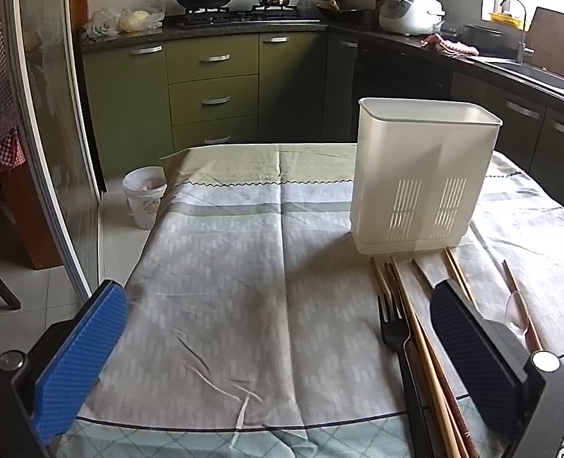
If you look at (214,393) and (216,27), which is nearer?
(214,393)

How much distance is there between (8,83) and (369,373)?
3.692ft

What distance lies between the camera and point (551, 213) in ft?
1.486

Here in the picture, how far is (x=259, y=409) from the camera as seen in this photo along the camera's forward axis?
0.253 metres

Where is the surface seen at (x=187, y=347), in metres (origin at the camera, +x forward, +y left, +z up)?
(0.297, 0.080, -0.103)

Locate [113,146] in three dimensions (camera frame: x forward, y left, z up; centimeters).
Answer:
(167.9, 84.9, 39.8)

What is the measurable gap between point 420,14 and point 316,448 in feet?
5.770

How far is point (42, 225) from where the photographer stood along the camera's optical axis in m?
1.217

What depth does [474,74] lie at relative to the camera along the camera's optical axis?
1034mm

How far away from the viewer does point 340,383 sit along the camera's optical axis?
27.3 centimetres

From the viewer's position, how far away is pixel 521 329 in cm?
29.7

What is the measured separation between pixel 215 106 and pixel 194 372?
169.1 centimetres

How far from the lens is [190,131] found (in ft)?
5.926

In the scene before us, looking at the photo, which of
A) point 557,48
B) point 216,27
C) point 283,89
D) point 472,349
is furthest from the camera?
point 283,89

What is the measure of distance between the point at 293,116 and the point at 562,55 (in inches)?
56.77

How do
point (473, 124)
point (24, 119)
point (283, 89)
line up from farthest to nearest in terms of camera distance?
point (283, 89) → point (24, 119) → point (473, 124)

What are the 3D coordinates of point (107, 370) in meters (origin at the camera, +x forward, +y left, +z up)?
(0.268, 0.144, -0.123)

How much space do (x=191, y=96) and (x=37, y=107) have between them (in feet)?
3.427

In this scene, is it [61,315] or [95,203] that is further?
[95,203]

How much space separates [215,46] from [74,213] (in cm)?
105.2

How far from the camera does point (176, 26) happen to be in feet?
5.161

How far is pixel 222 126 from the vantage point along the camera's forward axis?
1.859 meters

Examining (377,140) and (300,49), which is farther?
(300,49)
